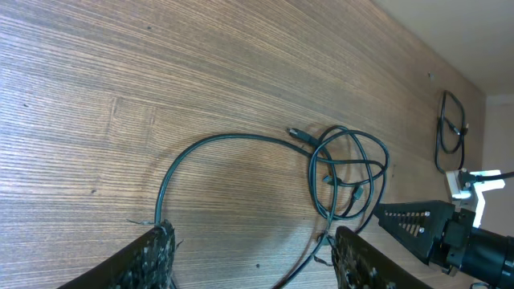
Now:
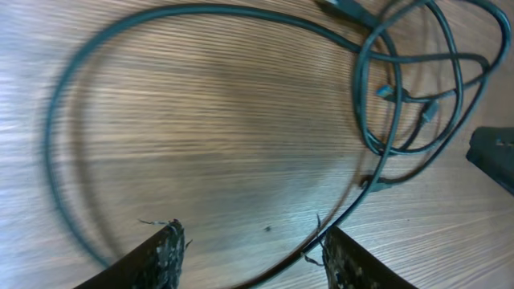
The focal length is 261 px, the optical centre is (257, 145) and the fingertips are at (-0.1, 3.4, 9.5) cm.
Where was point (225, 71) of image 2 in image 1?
[240, 165]
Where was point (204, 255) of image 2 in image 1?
[217, 280]
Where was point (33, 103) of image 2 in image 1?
[138, 177]
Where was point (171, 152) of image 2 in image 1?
[208, 208]
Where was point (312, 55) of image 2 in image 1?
[285, 158]
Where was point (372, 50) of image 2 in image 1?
[318, 156]
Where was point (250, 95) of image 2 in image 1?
[251, 179]
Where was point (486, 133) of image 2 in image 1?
[380, 206]
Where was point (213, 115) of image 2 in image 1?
[232, 188]
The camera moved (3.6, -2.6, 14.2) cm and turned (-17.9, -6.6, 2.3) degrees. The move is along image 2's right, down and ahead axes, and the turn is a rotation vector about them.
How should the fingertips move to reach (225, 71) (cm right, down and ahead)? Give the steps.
In image 1: (240, 165)
Lens distortion: small
Corrected for the turn = (240, 165) rotated by (17.9, 6.6, -2.3) degrees = (269, 82)
Disparity in x = 269 - 225 = 44 px
Pixels from centre = 269 - 257 = 12 px
Depth = (focal length × move right - pixels from centre × move ahead) / disparity = (261 × 3.6 - 12 × 14.2) / 44 = (939.6 - 170.4) / 44 = 769.2 / 44 = 17.5 cm
Right of the camera = (x - centre x) × depth / focal length = (225 - 257) × 17.5 / 261 = -2.1 cm
Down from the camera = (y - centre y) × depth / focal length = (71 - 145) × 17.5 / 261 = -5.0 cm
Offset = (right, down, depth) - fingertips = (-2.1, -5.0, 17.5) - (-0.1, 3.4, 9.5) = (-2.0, -8.4, 8.0) cm
Between the fingers? no
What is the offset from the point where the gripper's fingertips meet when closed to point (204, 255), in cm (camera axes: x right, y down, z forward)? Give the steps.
In image 1: (217, 280)
Lens distortion: small
Corrected for the turn = (217, 280) rotated by (17.9, 6.6, -2.3) degrees = (253, 188)
Disparity in y = 188 - 255 = -67 px
Pixels from centre = 188 - 145 = 43 px
Depth = (focal length × move down - pixels from centre × move ahead) / disparity = (261 × (-2.6) - 43 × 14.2) / (-67) = (-678.6 - 610.6) / (-67) = -1289.2 / (-67) = 19.2 cm
Right of the camera = (x - centre x) × depth / focal length = (204 - 257) × 19.2 / 261 = -3.9 cm
Down from the camera = (y - centre y) × depth / focal length = (255 - 145) × 19.2 / 261 = 8.1 cm
Offset = (right, down, depth) - fingertips = (-3.9, 8.1, 19.2) - (-0.1, 3.4, 9.5) = (-3.8, 4.7, 9.7) cm
Between the fingers? no
